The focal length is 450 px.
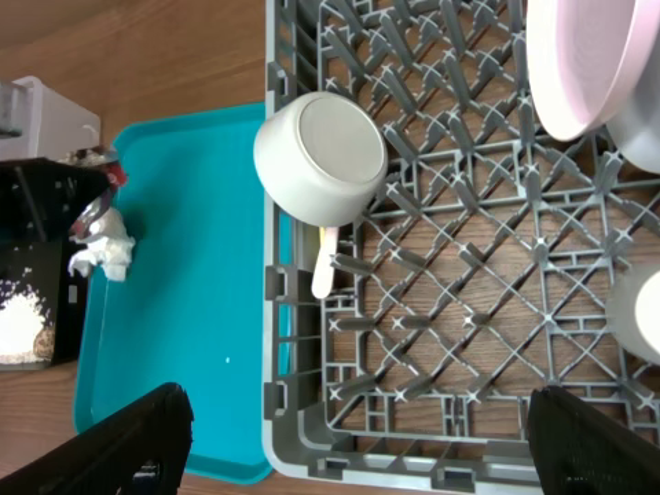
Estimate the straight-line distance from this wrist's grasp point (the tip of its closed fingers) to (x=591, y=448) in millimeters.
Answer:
45

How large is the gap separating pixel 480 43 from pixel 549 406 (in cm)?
42.4

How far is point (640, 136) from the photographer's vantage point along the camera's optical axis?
12.37 inches

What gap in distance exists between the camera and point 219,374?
0.504m

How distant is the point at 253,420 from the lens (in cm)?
47.7

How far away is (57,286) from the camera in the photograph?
25.32 inches

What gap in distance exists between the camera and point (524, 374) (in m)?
0.363

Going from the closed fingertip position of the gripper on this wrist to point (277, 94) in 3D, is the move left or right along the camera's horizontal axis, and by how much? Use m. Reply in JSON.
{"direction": "left", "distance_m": 0.054}

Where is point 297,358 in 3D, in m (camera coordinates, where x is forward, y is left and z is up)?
(0.396, 0.028, -0.097)

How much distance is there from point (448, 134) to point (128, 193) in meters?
0.434

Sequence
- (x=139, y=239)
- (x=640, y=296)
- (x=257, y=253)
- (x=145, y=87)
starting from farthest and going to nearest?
(x=145, y=87) > (x=139, y=239) > (x=257, y=253) > (x=640, y=296)

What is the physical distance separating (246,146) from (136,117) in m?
0.203

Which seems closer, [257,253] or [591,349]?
[591,349]

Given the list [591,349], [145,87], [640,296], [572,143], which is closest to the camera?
[640,296]

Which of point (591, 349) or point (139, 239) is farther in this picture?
point (139, 239)

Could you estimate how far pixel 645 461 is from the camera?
0.058 metres

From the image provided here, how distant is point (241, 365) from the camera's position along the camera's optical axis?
0.493 m

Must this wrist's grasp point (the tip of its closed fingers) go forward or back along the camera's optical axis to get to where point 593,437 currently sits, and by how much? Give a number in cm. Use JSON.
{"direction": "back", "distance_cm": 2.7}

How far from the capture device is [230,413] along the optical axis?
490 mm

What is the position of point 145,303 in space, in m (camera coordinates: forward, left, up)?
(0.570, 0.229, -0.069)

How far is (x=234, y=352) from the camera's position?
19.69 inches

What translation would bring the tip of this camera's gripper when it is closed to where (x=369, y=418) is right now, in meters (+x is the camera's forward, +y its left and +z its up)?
(0.312, -0.030, -0.122)

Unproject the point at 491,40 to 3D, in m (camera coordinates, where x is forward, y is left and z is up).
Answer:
(0.419, -0.156, 0.200)

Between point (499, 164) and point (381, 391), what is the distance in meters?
0.229

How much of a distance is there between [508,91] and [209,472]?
486 mm

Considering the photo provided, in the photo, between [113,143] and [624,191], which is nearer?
[624,191]

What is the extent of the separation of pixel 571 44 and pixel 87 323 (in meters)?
0.619
